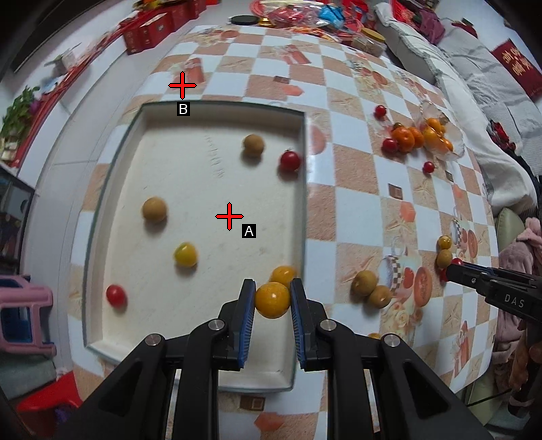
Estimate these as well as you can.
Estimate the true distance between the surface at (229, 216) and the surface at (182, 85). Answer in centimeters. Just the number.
23.9

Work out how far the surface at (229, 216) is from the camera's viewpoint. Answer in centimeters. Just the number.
20.3

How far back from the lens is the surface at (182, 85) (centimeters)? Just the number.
24.7

